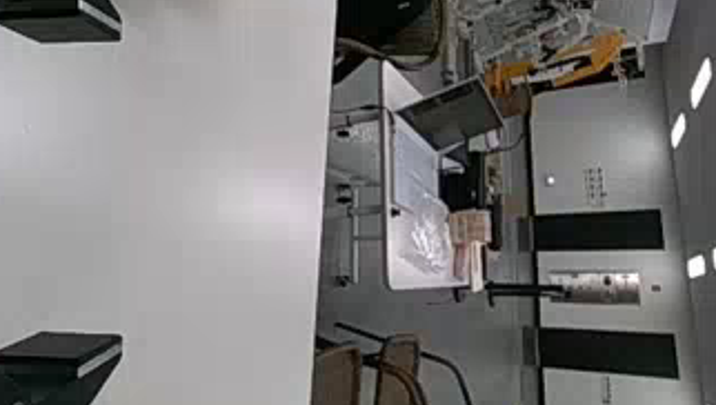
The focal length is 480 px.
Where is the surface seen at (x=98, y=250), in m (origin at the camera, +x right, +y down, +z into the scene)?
(-0.199, 0.037, 0.364)

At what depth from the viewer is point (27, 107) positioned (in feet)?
1.042

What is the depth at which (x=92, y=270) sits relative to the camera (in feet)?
1.174

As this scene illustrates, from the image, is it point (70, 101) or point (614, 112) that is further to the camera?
point (614, 112)

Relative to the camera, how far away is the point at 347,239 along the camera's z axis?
2.583 metres

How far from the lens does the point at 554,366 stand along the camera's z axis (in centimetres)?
909.6

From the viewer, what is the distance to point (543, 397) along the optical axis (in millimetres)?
9094

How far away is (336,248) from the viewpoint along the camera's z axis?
250.5cm

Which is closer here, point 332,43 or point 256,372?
point 256,372

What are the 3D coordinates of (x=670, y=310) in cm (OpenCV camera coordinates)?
(531.3, 183.5, 843.9)

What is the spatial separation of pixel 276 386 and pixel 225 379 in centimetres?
9.0

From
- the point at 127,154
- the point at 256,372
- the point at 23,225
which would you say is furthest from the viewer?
the point at 256,372

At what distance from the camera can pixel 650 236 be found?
8444mm

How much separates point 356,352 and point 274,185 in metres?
1.124

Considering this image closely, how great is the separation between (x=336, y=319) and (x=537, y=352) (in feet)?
25.531

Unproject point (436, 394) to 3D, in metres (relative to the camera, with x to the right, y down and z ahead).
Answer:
(0.680, 1.674, 4.285)

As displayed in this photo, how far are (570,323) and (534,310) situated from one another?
0.637m

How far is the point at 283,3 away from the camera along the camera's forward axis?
0.620 meters

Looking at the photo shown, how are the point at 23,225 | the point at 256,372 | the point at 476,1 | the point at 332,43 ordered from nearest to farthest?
the point at 23,225
the point at 256,372
the point at 332,43
the point at 476,1

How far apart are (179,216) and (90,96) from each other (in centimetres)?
13.0

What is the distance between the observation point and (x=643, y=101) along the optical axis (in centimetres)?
832.0

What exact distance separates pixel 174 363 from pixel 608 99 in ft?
31.099

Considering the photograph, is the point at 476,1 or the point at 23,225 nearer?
the point at 23,225
